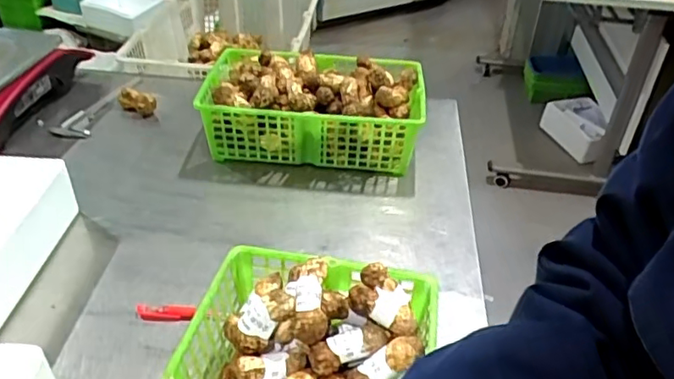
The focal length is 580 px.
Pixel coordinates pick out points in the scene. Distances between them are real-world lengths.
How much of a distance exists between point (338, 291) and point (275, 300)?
7.0 cm

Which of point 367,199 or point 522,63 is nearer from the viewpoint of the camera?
point 367,199

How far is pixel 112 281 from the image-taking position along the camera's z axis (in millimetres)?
673

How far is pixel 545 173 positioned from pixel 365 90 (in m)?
1.322

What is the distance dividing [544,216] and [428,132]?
114.5 centimetres

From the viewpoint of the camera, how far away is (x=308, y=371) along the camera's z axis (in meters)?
0.530

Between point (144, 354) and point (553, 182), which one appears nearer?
point (144, 354)

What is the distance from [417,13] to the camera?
269.4cm

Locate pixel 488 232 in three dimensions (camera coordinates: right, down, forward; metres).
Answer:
(0.494, 0.140, 1.883)

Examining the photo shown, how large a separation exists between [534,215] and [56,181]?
1.591 meters

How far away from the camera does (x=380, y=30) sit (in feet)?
8.790

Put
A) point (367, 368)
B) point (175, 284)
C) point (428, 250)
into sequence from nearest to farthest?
1. point (367, 368)
2. point (175, 284)
3. point (428, 250)

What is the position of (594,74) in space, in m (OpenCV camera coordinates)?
(0.973, -0.433, 2.172)

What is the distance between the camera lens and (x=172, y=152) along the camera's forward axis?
34.48 inches

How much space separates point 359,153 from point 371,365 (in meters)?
0.394

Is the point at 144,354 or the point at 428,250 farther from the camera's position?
the point at 428,250

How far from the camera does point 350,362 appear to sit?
1.775 feet

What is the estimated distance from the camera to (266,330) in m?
0.529

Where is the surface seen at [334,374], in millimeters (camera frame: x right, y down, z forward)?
(-2, 170, 529)

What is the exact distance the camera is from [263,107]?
79.8cm

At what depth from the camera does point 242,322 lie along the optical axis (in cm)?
53.2

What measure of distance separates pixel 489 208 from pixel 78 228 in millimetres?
1445

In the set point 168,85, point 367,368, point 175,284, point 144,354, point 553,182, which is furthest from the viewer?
point 553,182
